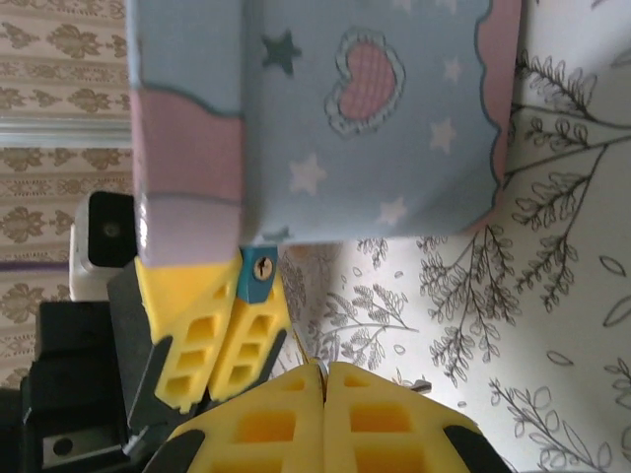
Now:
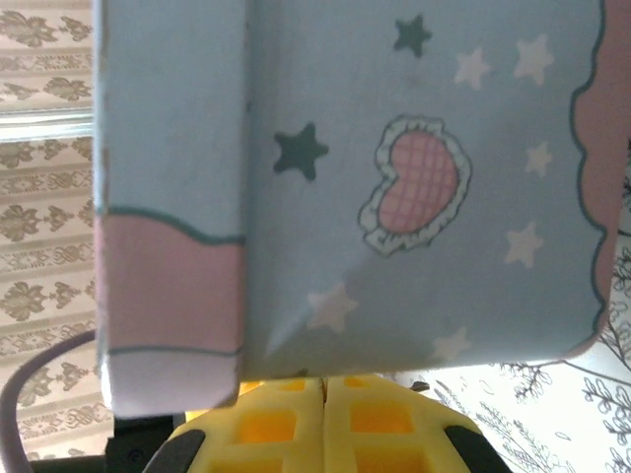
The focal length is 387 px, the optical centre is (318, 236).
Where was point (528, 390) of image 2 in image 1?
[380, 252]
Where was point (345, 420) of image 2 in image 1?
on the gripper
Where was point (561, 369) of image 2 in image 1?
hidden
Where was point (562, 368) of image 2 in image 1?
hidden
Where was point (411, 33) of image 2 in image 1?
out of view
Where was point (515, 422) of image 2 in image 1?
[374, 287]
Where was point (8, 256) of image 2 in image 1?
out of view
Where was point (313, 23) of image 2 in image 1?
out of view
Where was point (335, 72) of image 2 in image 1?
out of view
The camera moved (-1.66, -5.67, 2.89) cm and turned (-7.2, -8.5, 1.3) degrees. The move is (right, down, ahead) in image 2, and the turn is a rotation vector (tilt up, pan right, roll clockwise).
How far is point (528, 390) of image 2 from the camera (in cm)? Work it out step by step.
Same point in image 1: (380, 252)
Lens distortion: small
With the camera's turn undone = (380, 252) rotated by (7.2, 8.5, -1.3) degrees = (441, 201)
Disparity in y = 201 - 390 = -189 px
Pixels from centre = 201 - 236 = -35 px
Depth = (focal length * move down - pixels from centre * move ahead) / disparity = (387 * (-5.67) - (-35) * 2.89) / (-189) = (-2194.29 - (-101.15)) / (-189) = -2093.14 / (-189) = 11.1 cm
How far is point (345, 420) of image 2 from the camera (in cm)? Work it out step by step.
Same point in image 1: it moves with the camera, so can't triangulate
Depth by eye ~ 6.6 cm
